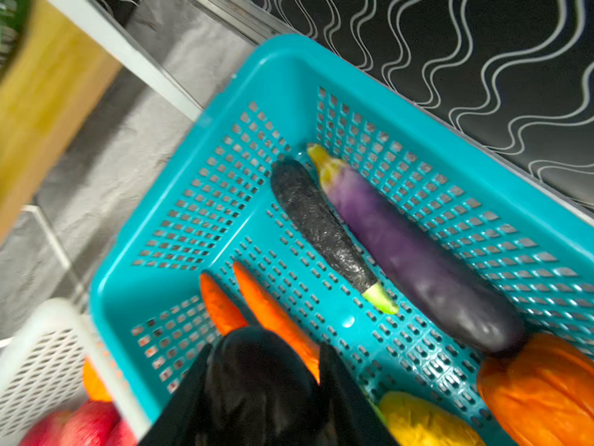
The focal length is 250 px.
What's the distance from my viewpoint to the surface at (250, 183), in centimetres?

About 24.3 cm from the camera.

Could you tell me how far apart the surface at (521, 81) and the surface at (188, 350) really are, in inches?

Approximately 12.6 in.

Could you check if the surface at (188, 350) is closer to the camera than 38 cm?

Yep

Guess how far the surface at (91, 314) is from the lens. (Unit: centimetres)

Approximately 18.9 cm.

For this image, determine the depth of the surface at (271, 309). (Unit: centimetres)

Looks like 24.3 cm.

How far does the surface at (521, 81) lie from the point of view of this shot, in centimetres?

18.6 cm, roughly.

